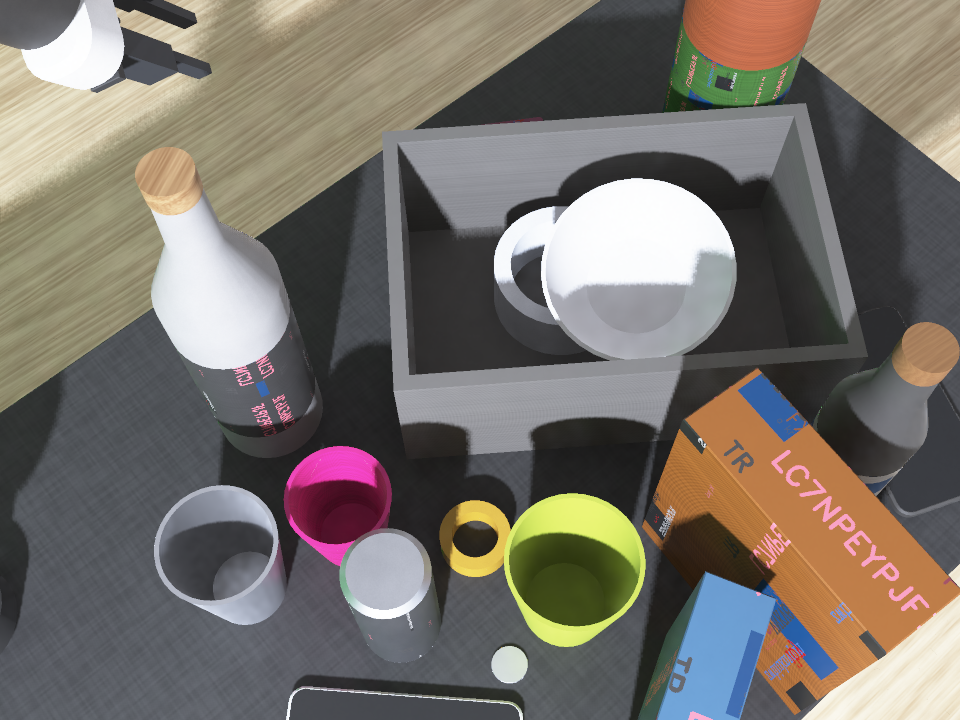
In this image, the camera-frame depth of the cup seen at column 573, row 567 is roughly 785 mm.
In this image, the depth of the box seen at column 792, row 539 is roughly 595 mm.
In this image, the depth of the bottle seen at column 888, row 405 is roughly 640 mm.
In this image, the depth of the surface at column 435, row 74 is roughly 1746 mm.
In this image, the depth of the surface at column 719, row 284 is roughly 786 mm.
